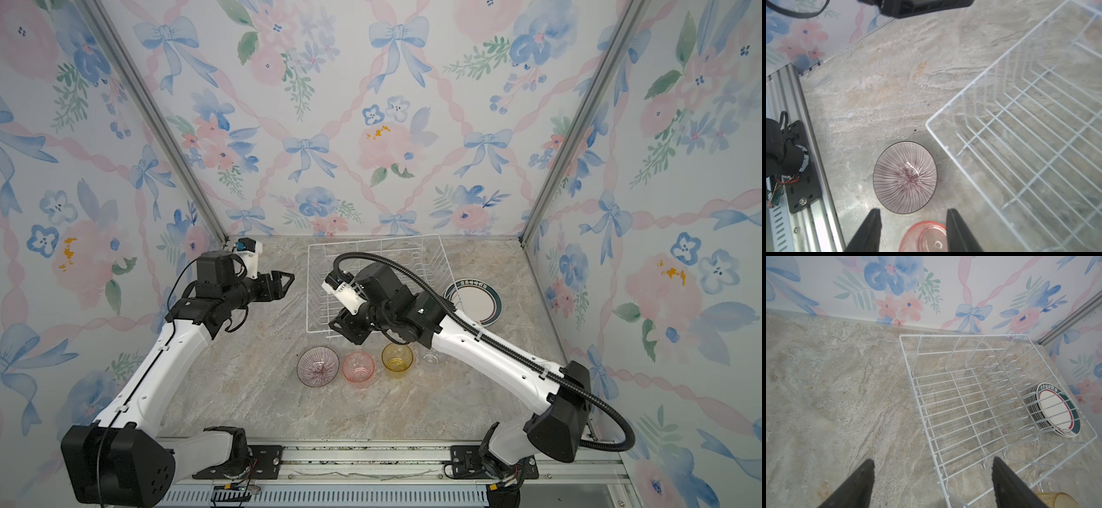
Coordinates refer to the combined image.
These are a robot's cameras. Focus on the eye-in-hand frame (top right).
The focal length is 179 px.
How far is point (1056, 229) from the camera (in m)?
0.284
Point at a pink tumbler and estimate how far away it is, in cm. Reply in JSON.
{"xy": [927, 244], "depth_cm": 31.1}
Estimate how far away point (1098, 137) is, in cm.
32.2
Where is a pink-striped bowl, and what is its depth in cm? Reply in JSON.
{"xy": [904, 177], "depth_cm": 35.5}
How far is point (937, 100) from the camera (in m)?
0.413
